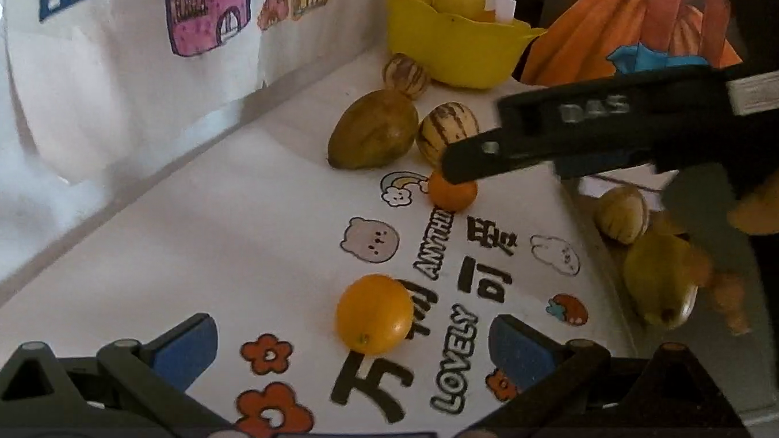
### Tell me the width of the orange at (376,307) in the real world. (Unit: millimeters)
33 millimeters

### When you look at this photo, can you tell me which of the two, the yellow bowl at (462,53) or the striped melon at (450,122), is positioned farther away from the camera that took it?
the yellow bowl

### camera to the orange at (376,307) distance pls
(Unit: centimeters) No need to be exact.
17 centimeters

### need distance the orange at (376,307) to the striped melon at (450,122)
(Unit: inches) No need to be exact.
7 inches

